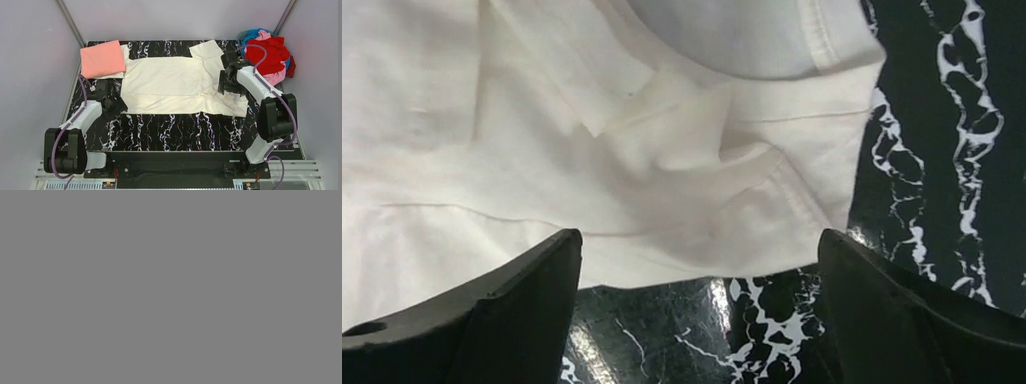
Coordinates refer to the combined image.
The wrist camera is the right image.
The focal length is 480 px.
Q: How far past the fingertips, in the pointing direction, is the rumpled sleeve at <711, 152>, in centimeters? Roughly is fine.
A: 7 cm
